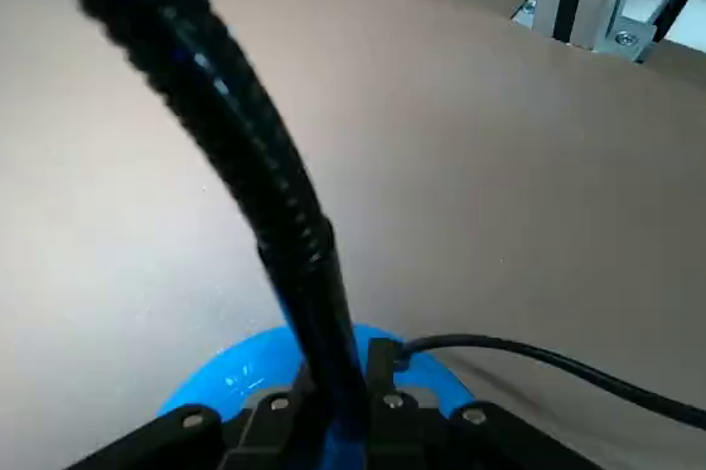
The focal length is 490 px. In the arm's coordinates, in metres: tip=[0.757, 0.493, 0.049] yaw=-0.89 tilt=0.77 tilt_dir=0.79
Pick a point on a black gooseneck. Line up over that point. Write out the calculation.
Black gooseneck: pixel (271, 163)
Spot straight below the gripper: (353, 359)
Error right in the picture ≈ 0.008 m, ignoring height (the point only appears left of the landing spot because of the viewpoint)
Error up in the picture ≈ -0.014 m, ignoring height (the point only appears above the landing spot because of the viewpoint)
Picture right, in the arm's axes = (cos(yaw), sin(yaw)) = (cos(-0.89), sin(-0.89)) = (0.629, -0.777)
Picture up, in the arm's axes = (-sin(yaw), cos(yaw)) = (0.777, 0.629)
Move = error right * picture right + error up * picture up = 0.008 * (0.629, -0.777) + (-0.014) * (0.777, 0.629) = (-0.006, -0.015) m
Target = tip + move = (0.757, 0.493) + (-0.006, -0.015) = (0.751, 0.478) m
Distance to move = sqrt((-0.006)^2 + (-0.015)^2) = 0.016 m
Lined up to begin with (within 0.02 m)? 0.016 < 0.02, so yes
